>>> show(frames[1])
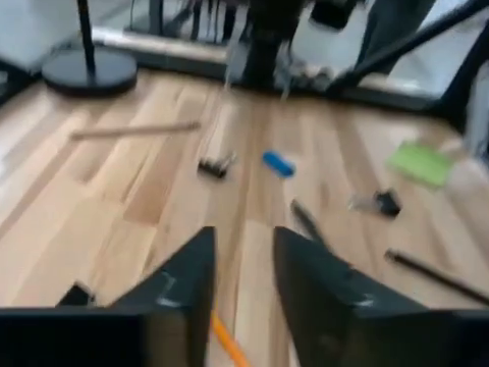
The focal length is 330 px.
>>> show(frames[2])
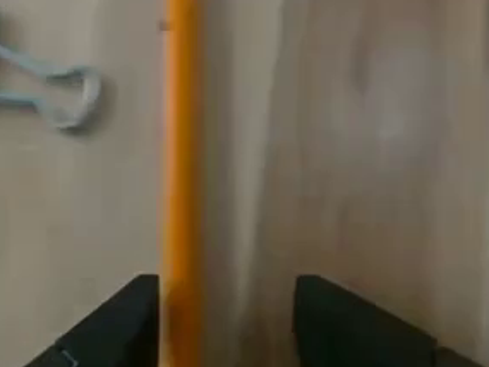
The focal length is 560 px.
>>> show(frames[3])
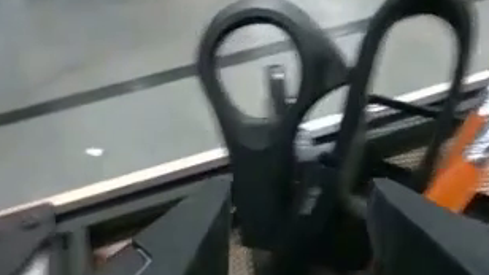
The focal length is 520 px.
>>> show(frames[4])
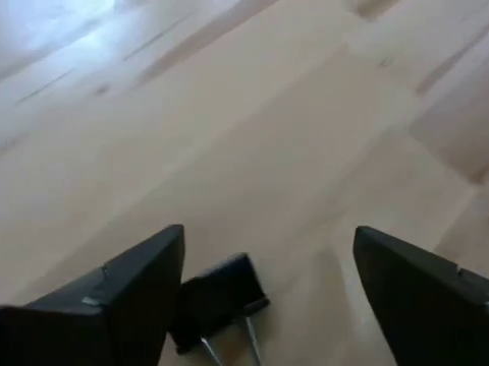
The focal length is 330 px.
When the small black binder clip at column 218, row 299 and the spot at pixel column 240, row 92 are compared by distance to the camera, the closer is the small black binder clip at column 218, row 299.
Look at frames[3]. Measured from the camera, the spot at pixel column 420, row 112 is 28.9 cm away.
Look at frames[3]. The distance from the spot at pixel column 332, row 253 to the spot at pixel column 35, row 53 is 215.2 cm.
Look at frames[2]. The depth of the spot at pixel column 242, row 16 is 12.9 cm.
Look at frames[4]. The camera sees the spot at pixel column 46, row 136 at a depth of 13.3 cm.
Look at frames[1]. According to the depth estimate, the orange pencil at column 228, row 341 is 25.7 cm from the camera.
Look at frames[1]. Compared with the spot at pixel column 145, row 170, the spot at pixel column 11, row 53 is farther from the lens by 221.2 cm.
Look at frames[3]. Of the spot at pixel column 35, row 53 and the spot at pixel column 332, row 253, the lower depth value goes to the spot at pixel column 332, row 253.
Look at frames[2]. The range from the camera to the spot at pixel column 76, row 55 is 13.2 cm.
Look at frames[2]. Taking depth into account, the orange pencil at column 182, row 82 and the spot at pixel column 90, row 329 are 6.3 cm apart.
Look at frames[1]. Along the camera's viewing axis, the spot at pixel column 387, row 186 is 45.9 cm out.
